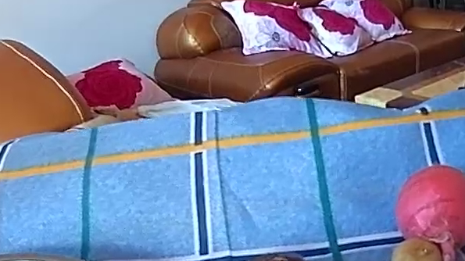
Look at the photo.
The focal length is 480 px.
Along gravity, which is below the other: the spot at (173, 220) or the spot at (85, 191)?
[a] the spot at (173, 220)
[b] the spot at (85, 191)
a
